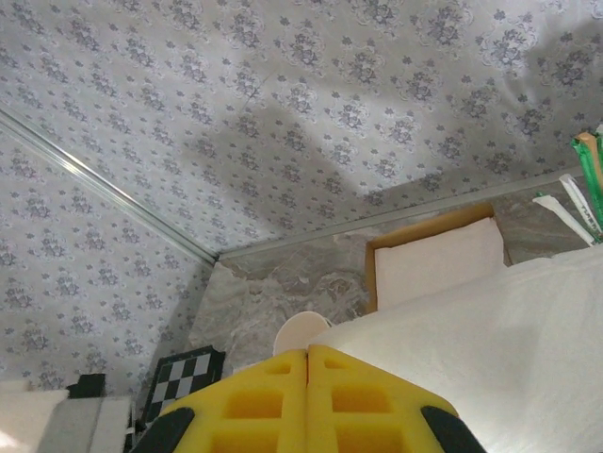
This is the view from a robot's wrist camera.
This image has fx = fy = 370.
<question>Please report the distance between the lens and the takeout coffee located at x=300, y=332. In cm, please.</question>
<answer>approximately 48.9 cm</answer>
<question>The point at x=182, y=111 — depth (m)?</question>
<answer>approximately 0.657 m</answer>
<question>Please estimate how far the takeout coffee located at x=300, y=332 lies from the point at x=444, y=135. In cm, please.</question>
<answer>approximately 38.2 cm</answer>
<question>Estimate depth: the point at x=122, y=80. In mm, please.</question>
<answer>approximately 624 mm</answer>
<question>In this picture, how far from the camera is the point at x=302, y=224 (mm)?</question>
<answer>approximately 867 mm</answer>
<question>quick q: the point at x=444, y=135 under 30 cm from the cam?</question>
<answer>no</answer>
